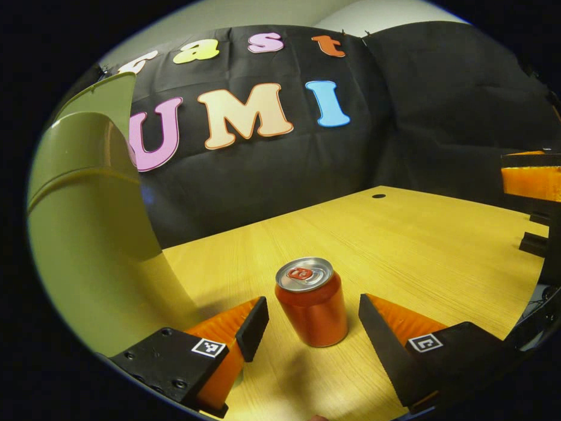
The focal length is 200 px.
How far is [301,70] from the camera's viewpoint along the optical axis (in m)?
0.631

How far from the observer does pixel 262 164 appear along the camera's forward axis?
25.99 inches

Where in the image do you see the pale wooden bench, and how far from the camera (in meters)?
[420,249], 0.281 meters

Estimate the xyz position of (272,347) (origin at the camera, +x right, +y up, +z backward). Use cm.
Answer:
(-1.8, -18.4, -17.2)

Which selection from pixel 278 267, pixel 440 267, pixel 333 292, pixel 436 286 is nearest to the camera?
pixel 333 292

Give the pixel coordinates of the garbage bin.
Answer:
(88, 236)

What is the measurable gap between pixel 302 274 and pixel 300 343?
0.385 feet

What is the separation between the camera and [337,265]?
0.320 metres

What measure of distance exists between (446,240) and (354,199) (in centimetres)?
45.7

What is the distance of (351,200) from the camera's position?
0.702 metres

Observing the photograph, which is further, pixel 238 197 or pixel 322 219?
pixel 238 197

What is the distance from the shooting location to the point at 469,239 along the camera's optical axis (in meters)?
0.236

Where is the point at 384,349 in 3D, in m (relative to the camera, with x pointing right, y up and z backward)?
(0.054, -0.089, -0.067)

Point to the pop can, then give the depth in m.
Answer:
[312, 301], 0.130 m

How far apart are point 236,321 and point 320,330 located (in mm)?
90

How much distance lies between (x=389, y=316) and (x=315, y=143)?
710mm

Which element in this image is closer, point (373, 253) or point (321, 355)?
point (321, 355)

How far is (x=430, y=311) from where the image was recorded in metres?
0.146

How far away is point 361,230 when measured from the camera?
431 millimetres

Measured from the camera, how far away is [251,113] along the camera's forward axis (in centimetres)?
61.7
